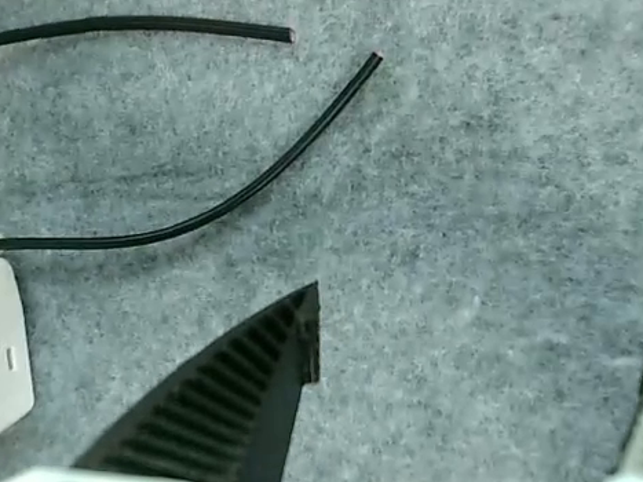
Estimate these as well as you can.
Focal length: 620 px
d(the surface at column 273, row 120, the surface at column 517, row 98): 67 mm
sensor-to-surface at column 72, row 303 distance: 192 mm
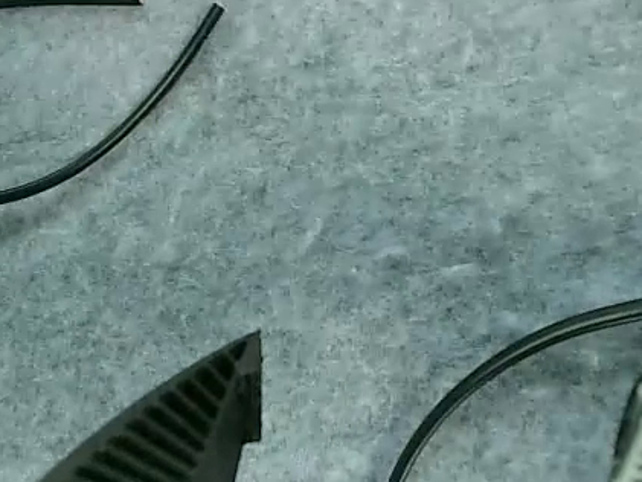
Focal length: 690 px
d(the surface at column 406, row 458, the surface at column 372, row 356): 27 mm
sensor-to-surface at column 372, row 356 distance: 184 mm
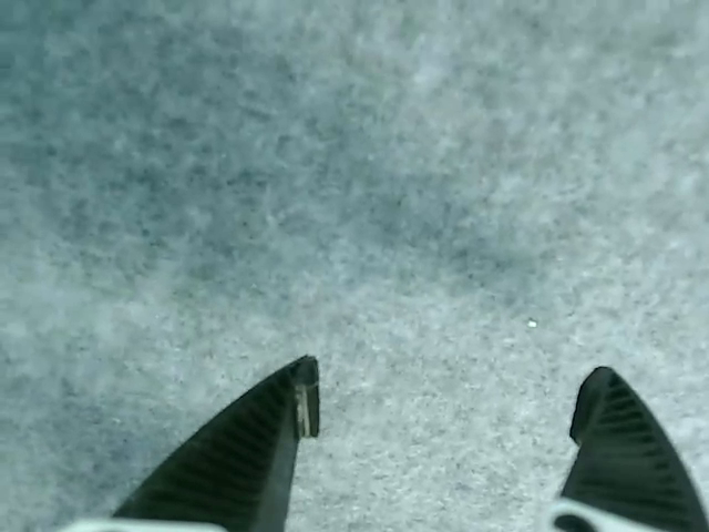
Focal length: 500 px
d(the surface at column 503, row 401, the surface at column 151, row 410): 102 mm
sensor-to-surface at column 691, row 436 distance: 154 mm
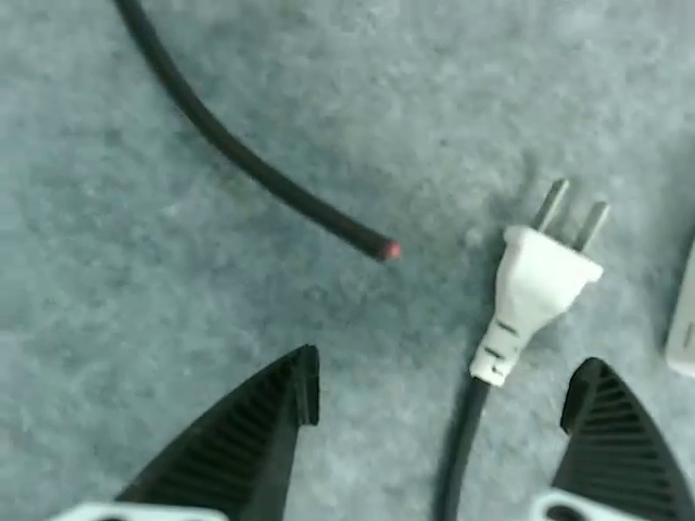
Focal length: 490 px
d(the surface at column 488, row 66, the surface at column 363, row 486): 113 mm
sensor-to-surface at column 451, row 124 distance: 129 mm
